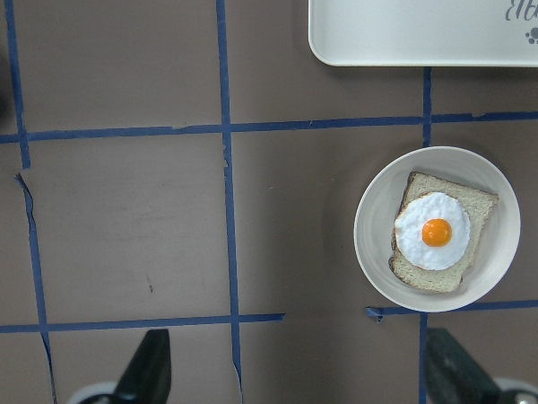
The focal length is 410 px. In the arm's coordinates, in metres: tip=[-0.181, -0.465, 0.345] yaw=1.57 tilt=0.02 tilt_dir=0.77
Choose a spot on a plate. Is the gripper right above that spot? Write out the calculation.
Plate: at (370, 234)
Where the gripper would land: (266, 201)
Error right in the picture ~ 0.127 m
Error up in the picture ~ -0.041 m
Picture right, in the arm's axes = (cos(yaw), sin(yaw)) = (cos(1.57), sin(1.57)) = (0.001, 1.000)
Picture up, in the arm's axes = (-sin(yaw), cos(yaw)) = (-1.000, 0.001)
Move = error right * picture right + error up * picture up = 0.127 * (0.001, 1.000) + (-0.041) * (-1.000, 0.001) = (0.041, 0.127) m
Goal = tip + move = (-0.181, -0.465) + (0.041, 0.127) = (-0.140, -0.338) m
Length of the move = sqrt(0.041**2 + 0.127**2) = 0.133 m
Lined up (within 0.02 m)? 0.133 >= 0.02, so no
